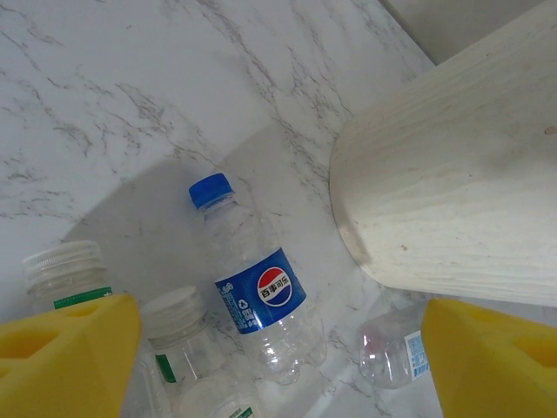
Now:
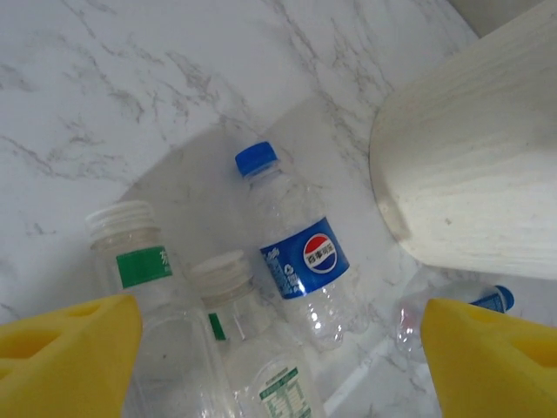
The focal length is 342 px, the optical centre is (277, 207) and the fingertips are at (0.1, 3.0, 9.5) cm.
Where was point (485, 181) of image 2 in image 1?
[435, 209]
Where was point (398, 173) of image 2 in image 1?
[356, 200]
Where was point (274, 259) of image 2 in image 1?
[228, 294]
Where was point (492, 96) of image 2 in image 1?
[438, 127]
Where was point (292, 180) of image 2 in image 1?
[246, 212]
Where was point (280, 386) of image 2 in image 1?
out of view
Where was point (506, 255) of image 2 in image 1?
[459, 280]
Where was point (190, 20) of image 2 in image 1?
[142, 51]
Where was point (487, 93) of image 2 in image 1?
[435, 125]
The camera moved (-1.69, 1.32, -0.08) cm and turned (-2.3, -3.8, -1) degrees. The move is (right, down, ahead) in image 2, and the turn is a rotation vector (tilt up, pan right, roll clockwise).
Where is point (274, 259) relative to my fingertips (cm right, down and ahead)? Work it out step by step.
Match in image 1: (228, 294)
Lens distortion: small
Without the rotation = (228, 294) rotated by (2.3, 3.8, 1) degrees = (250, 278)
Shift in x = 250 - 274 = -24 px
Pixels from centre = 250 - 277 = -27 px
Depth = (focal length * move right - pixels from centre * move ahead) / shift = (342 * (-1.69) - (-27) * (-0.08)) / (-24) = (-577.98 - 2.16) / (-24) = -580.14 / (-24) = 24.2 cm
Right of the camera = (x - centre x) * depth / focal length = (274 - 277) * 24.2 / 342 = -0.2 cm
Down from the camera = (y - centre y) * depth / focal length = (259 - 207) * 24.2 / 342 = 3.7 cm
From the fingertips = (right, down, depth) - fingertips = (-0.2, 3.7, 24.2) - (0.1, 3.0, 9.5) = (-0.3, 0.7, 14.7) cm
Between the fingers? no
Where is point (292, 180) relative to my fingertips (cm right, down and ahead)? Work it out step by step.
Match in image 1: (246, 212)
Lens distortion: small
Without the rotation = (246, 212) rotated by (2.3, 3.8, 1) degrees = (269, 198)
Shift in x = 269 - 292 = -23 px
Pixels from centre = 269 - 277 = -8 px
Depth = (focal length * move right - pixels from centre * move ahead) / shift = (342 * (-1.69) - (-8) * (-0.08)) / (-23) = (-577.98 - 0.64) / (-23) = -578.62 / (-23) = 25.2 cm
Right of the camera = (x - centre x) * depth / focal length = (292 - 277) * 25.2 / 342 = 1.1 cm
Down from the camera = (y - centre y) * depth / focal length = (180 - 207) * 25.2 / 342 = -2.0 cm
From the fingertips = (right, down, depth) - fingertips = (1.1, -2.0, 25.2) - (0.1, 3.0, 9.5) = (1.0, -5.0, 15.7) cm
Between the fingers? no
